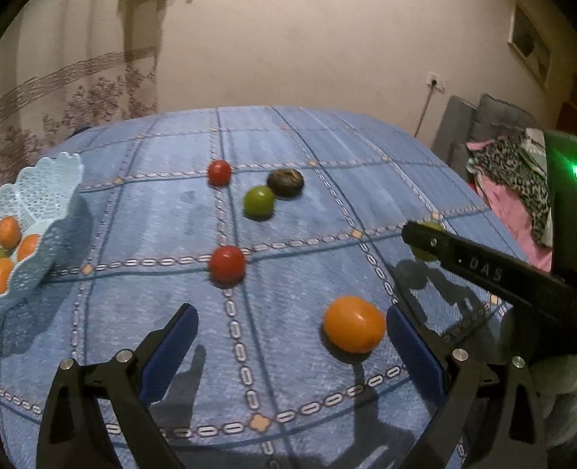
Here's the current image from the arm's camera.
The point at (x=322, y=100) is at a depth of 103.8 cm.
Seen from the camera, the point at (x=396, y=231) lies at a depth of 23.3 cm.
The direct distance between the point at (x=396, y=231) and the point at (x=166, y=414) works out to 25.6 cm.
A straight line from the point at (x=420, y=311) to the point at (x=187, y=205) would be 23.6 cm long.
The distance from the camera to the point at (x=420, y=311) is 16.9 cm.
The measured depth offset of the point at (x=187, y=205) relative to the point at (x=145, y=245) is 4.2 cm.
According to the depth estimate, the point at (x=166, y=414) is 9.4 cm from the camera.
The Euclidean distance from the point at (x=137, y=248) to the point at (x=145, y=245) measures 0.8 cm.
